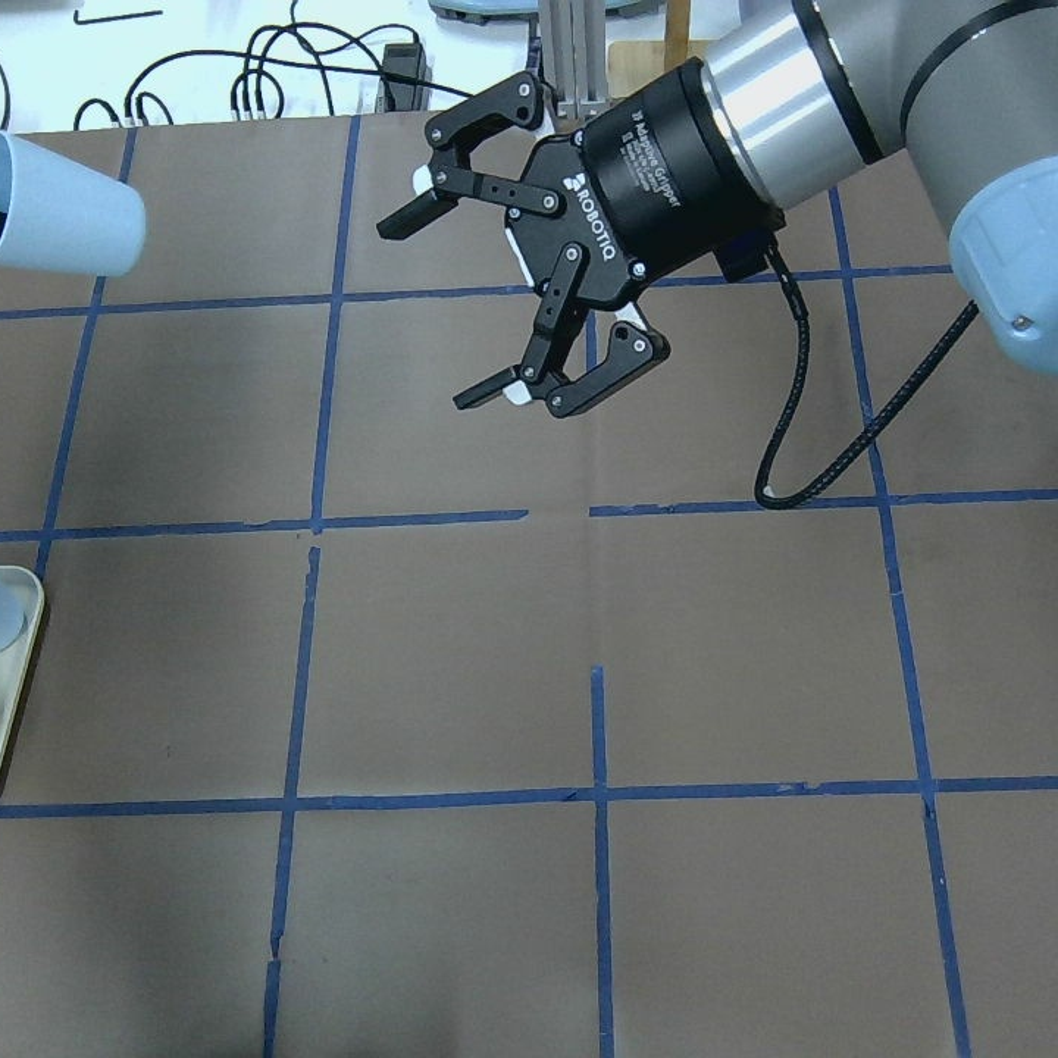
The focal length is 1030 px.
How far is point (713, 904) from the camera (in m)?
0.748
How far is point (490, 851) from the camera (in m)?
0.771
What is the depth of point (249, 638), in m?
0.856
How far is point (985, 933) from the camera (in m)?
0.731
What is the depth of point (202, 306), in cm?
99.4
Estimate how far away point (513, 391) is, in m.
0.490
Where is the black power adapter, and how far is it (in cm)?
(404, 83), 118.5 cm
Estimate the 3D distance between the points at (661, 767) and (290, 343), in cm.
52.9
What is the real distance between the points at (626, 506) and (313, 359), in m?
0.330
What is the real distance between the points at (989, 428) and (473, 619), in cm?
47.9
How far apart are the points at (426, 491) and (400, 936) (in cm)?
36.3
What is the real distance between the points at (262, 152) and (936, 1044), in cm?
101.8
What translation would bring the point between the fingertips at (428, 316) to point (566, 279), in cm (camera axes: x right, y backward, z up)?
6.9, 4.9, 0.6
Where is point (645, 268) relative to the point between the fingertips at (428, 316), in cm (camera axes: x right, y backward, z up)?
10.4, 6.0, 0.9
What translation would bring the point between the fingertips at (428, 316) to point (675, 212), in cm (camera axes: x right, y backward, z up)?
11.4, 8.4, 2.6
